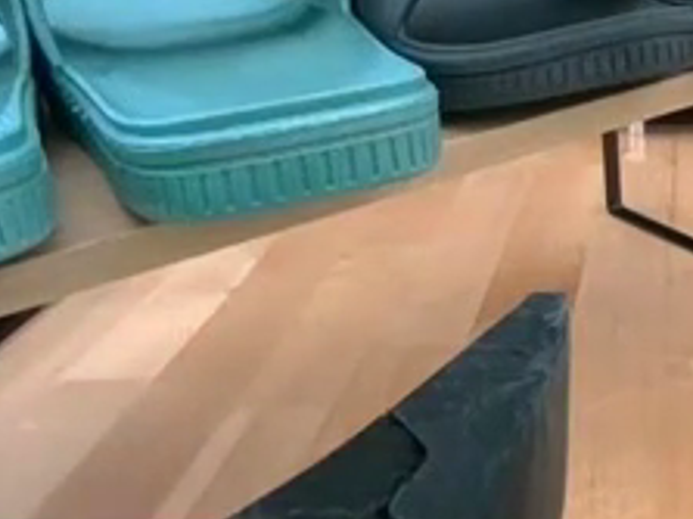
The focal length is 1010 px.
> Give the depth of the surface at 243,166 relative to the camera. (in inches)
9.6 in
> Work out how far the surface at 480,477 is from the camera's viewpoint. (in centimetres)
6.7 cm
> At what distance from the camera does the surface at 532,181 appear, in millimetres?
672 mm
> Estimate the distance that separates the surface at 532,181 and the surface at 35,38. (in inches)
15.9 in
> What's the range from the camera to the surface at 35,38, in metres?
0.333 m
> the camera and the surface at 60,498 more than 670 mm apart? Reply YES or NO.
NO
